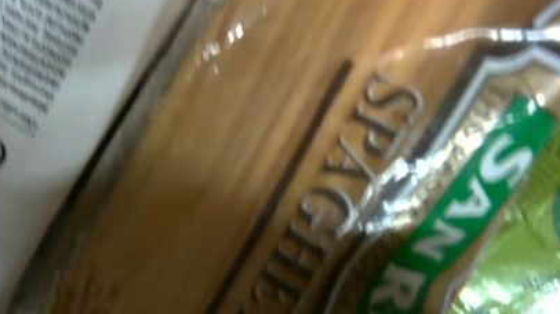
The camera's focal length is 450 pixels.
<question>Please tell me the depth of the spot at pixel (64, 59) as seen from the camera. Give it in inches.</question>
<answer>2.7</answer>
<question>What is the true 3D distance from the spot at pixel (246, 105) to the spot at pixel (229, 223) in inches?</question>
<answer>0.7</answer>
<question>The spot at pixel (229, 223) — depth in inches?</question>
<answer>2.8</answer>
